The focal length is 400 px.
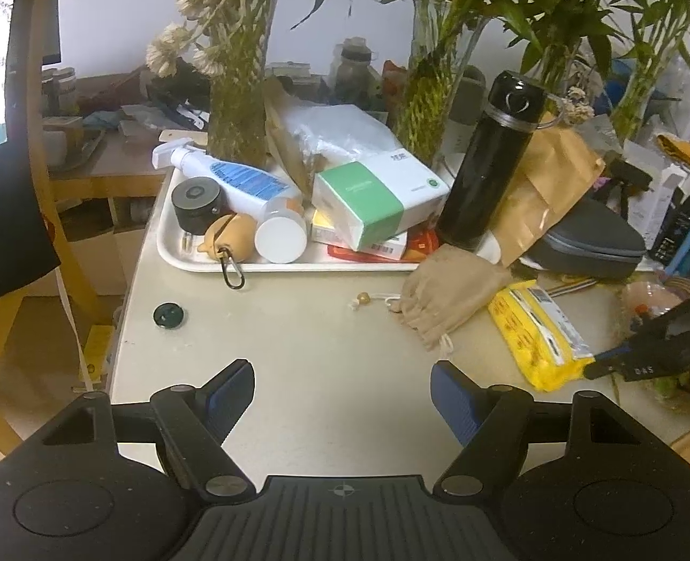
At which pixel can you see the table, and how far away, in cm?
(324, 348), 36.9 cm

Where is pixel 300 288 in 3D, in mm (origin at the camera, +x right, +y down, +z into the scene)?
(-47, 8, 415)

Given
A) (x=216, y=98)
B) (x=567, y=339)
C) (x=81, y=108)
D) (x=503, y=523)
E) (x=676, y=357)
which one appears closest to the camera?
(x=503, y=523)

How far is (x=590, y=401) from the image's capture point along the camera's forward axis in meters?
0.085

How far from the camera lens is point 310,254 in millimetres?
444

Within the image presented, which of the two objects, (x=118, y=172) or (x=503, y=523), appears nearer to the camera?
(x=503, y=523)

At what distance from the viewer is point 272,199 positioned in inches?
16.97

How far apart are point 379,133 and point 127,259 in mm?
598

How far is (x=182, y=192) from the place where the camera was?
0.420 meters

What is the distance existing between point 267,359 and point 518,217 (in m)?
0.366

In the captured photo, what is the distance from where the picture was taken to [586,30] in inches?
16.55

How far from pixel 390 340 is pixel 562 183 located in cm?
30.3

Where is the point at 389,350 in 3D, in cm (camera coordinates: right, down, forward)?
(4.3, 6.7, 37.8)

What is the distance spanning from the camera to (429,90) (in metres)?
0.468

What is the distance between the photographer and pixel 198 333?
0.354 m

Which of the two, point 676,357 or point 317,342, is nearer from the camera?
point 676,357

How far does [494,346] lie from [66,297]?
67.5 cm

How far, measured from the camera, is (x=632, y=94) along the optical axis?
0.557 metres
